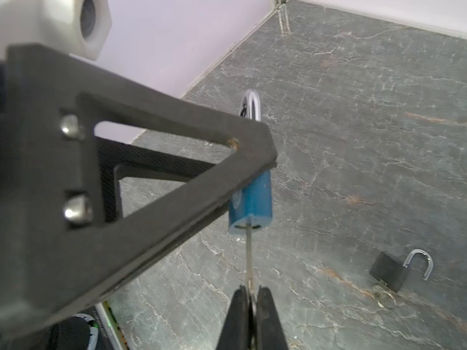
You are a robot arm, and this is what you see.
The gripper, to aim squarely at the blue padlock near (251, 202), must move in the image up.
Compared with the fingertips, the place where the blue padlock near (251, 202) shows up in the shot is higher.
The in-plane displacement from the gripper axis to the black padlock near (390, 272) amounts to 0.167 meters to the right and 0.152 meters down.
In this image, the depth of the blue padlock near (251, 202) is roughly 0.094 meters.
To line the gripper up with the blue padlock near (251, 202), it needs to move 0.002 meters to the right.
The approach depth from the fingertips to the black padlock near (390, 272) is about 0.142 meters.
